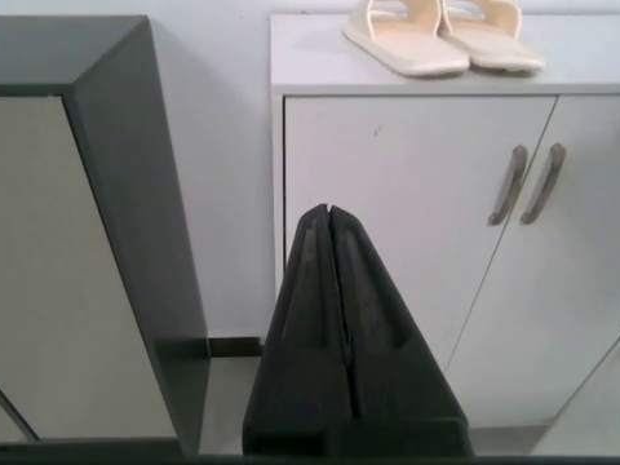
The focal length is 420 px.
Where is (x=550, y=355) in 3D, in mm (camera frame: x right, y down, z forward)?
(350, 180, 622)

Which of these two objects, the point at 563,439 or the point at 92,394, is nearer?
the point at 92,394

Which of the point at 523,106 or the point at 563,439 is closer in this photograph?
the point at 523,106

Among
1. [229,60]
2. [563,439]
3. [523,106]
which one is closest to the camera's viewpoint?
[523,106]

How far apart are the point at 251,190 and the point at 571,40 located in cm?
45.0

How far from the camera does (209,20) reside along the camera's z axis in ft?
1.704

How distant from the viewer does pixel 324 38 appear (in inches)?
18.13

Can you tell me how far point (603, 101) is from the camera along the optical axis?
15.12 inches

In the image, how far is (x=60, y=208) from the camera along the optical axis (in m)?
0.373

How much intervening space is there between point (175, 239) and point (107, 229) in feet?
0.733

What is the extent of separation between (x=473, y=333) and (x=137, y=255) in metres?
0.442

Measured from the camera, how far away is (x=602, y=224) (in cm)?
46.4

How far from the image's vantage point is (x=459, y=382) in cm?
65.9

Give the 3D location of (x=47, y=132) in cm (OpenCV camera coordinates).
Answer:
(-21.1, -8.0, 33.1)

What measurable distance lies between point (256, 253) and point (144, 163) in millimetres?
304

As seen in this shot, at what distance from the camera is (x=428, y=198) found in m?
0.429

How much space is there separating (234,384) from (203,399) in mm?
72

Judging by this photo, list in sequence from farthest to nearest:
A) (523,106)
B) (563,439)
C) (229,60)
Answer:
(563,439) → (229,60) → (523,106)

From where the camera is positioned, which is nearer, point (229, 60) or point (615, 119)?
point (615, 119)

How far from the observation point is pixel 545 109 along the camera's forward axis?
0.385 metres

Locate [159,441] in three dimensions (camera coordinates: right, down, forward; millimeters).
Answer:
(-243, 336, 665)

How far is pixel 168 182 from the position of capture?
59.0cm

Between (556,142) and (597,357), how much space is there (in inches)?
15.72
